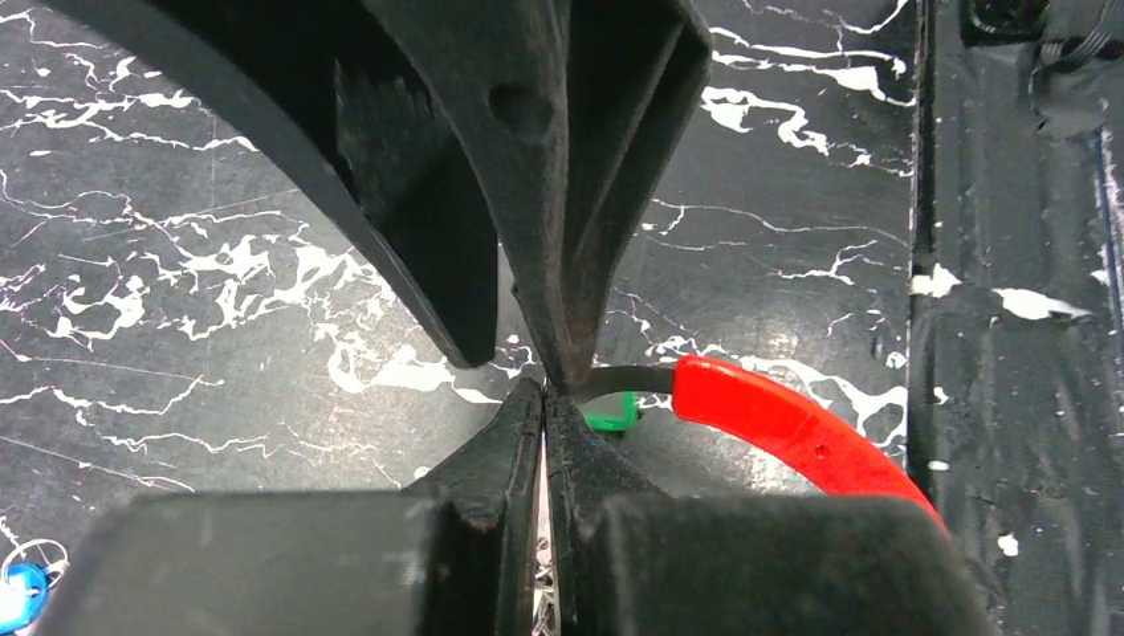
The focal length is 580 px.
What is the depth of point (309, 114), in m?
0.09
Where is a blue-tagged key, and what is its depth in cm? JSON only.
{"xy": [33, 573], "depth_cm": 20.3}
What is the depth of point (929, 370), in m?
0.21
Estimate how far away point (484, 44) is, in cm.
6.2
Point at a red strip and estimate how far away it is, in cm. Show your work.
Position in the image: (724, 396)
Edges: (796, 471), (827, 411)
Apparent size = √((827 - 796)² + (471 - 411)²) = 68 px
True size ≈ 1.8 cm
Distance from the camera = focal length · true size / apparent size = 580 · 1.8 / 68 = 15.4 cm
